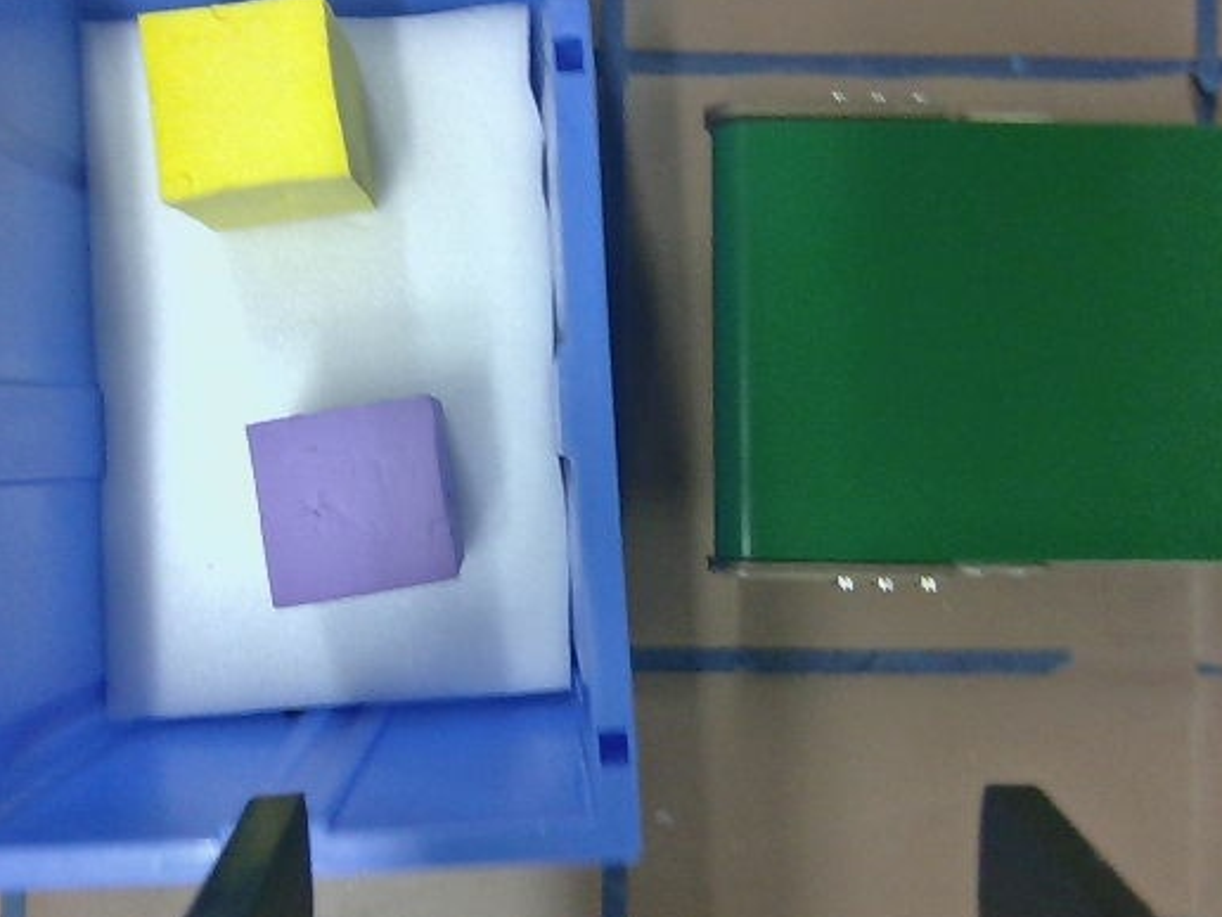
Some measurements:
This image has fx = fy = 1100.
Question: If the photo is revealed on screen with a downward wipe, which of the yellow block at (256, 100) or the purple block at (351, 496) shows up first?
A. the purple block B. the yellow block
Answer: B

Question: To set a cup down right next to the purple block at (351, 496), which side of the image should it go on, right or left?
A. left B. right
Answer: A

